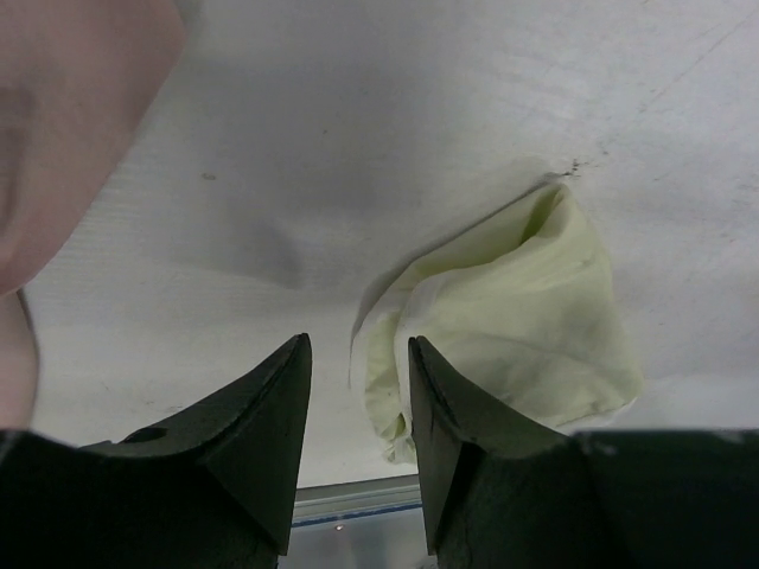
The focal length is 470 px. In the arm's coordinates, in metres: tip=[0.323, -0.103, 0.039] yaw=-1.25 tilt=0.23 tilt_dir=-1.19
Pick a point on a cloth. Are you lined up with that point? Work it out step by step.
Cloth: pixel (512, 299)
Where the gripper would land: (347, 283)
Offset right in the picture ≈ 0.063 m
Offset up in the picture ≈ -0.016 m
Picture right, in the arm's axes = (cos(yaw), sin(yaw)) = (cos(-1.25), sin(-1.25)) = (0.315, -0.949)
Picture up, in the arm's axes = (-sin(yaw), cos(yaw)) = (0.949, 0.315)
Move = offset right × picture right + offset up × picture up = 0.063 × (0.315, -0.949) + (-0.016) × (0.949, 0.315) = (0.005, -0.065) m
Target = tip + move = (0.323, -0.103) + (0.005, -0.065) = (0.328, -0.168) m
Distance to move = √(0.005² + (-0.065)²) = 0.065 m
Lined up (within 0.02 m)? 0.065 ≥ 0.02, so no
